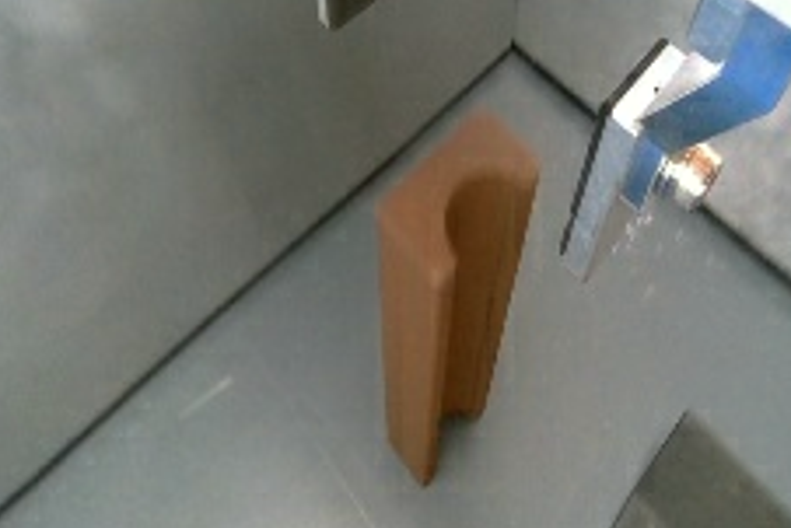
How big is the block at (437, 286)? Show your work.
Actual span ≈ 14.9 cm
Endpoints: (399, 457), (476, 112)
Span in pixels = sqrt((476 - 399)^2 + (457 - 112)^2) = 353 px
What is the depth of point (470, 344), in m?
0.24
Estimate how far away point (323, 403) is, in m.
0.29
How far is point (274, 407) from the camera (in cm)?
29.3
